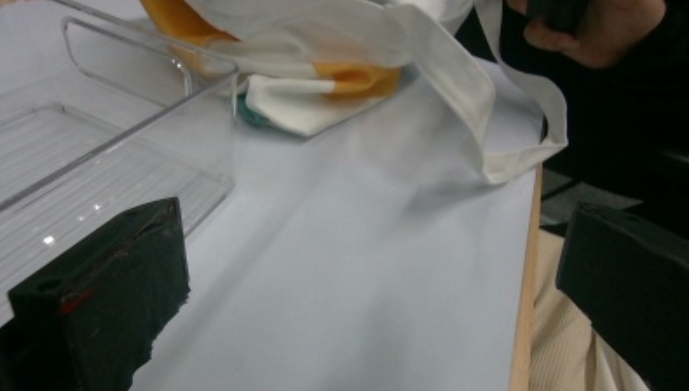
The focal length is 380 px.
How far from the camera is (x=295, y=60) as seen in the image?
0.272 metres

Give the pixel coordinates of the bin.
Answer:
[98,149]

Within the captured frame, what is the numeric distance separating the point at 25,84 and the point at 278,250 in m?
0.211

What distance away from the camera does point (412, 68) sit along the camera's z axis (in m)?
0.416

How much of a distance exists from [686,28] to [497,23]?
144 mm

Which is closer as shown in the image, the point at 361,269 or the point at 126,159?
the point at 361,269

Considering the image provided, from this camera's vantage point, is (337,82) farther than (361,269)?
Yes

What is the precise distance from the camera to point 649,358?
2.58 inches

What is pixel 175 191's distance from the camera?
221mm

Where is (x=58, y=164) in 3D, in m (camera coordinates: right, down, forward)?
(-0.171, -0.018, 0.221)

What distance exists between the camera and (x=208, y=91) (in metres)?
0.164

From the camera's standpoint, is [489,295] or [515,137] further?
[515,137]

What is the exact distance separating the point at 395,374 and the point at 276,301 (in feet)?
0.213

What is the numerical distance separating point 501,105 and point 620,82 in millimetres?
105

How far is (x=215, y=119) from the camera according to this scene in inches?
7.96

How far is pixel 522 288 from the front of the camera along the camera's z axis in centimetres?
22.2

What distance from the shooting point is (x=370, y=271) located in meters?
0.209

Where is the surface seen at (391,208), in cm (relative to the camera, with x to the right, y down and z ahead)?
(3.1, 0.9, 24.9)
